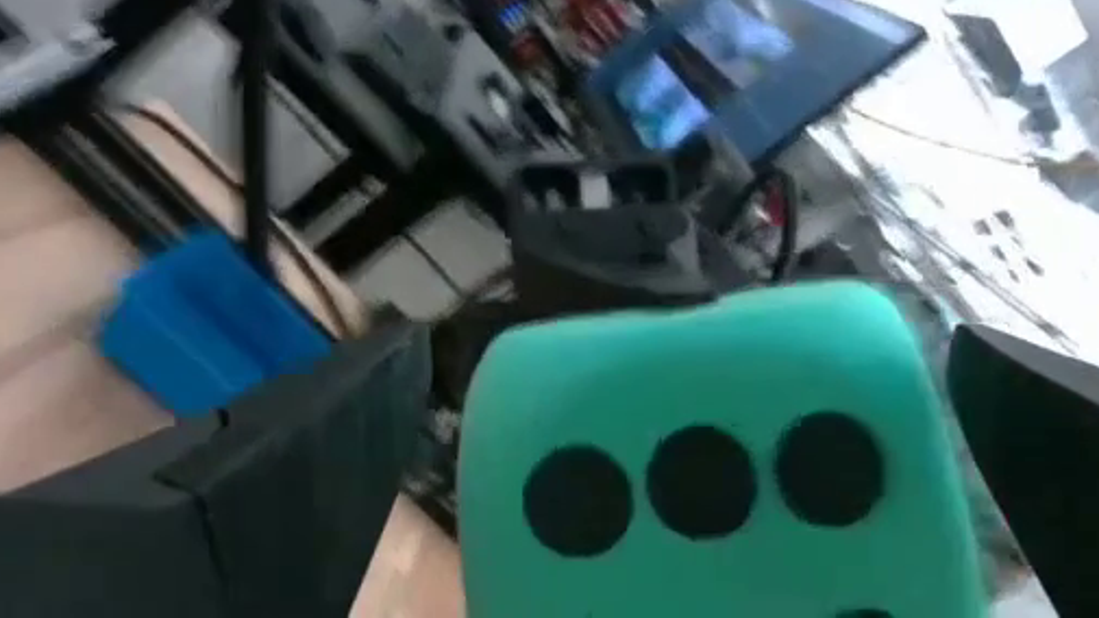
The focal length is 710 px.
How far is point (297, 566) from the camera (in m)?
0.073
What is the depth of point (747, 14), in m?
1.110
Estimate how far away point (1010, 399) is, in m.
0.092
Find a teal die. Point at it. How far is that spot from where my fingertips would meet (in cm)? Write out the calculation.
Where the fingertips would meet: at (696, 348), depth: about 10.9 cm
Teal die: at (710, 475), depth: about 9.4 cm
Forward = object depth - fingertip depth = 9.4 - 10.9 = -1.5 cm
Right of the fingertips: about 0.0 cm
Down from the fingertips: about 1.4 cm
Total distance = sqrt(forward^2 + right^2 + down^2) = sqrt((-1.5)^2 + 0.0^2 + 1.4^2) = 2.1 cm
